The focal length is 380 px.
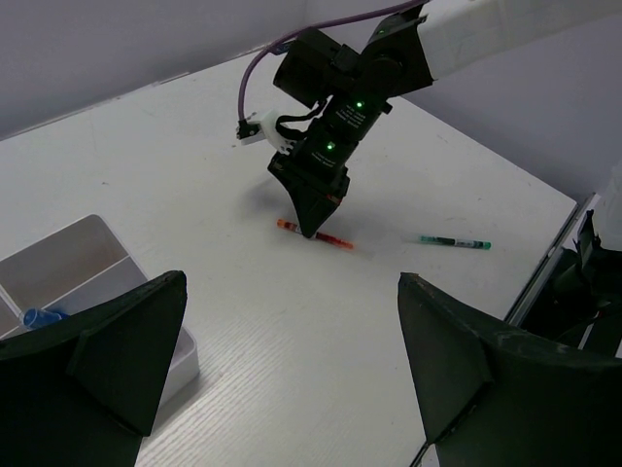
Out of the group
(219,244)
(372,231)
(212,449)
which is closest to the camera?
(212,449)

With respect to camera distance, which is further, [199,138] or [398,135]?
[398,135]

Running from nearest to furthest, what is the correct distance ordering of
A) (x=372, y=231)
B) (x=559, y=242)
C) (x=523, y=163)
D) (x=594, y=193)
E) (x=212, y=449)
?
(x=212, y=449), (x=372, y=231), (x=559, y=242), (x=594, y=193), (x=523, y=163)

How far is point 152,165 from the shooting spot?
0.58m

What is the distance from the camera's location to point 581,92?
25.11 inches

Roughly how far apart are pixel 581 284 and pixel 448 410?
0.51m

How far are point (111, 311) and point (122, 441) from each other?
34mm

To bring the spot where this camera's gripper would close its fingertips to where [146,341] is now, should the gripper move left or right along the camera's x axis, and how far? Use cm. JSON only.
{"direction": "left", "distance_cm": 4.2}

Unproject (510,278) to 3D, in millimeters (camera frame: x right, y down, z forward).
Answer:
(301, 60, 550)

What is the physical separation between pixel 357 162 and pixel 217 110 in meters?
0.27

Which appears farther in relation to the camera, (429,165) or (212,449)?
(429,165)

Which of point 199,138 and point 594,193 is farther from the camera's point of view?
point 594,193

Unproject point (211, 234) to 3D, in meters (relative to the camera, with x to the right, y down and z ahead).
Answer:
(-0.126, -0.003, 0.521)

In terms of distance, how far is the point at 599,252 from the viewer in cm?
43.2

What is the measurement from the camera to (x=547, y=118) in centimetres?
69.0

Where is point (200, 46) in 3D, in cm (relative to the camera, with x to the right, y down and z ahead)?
(-20.9, -38.8, 77.0)

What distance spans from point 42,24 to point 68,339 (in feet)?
2.17

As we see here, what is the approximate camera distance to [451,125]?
81.9cm

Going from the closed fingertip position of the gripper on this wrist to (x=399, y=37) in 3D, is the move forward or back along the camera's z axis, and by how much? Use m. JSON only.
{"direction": "forward", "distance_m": 0.191}

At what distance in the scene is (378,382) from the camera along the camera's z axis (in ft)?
1.41

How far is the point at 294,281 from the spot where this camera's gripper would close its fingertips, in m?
0.35

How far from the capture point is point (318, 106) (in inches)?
16.95

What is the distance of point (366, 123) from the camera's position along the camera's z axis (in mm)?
412

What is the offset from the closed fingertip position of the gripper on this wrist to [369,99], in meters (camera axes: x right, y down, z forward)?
(0.073, -0.157, 0.239)

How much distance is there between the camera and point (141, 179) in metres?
0.56

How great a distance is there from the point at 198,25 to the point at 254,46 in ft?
0.55

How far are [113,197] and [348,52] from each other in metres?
0.37
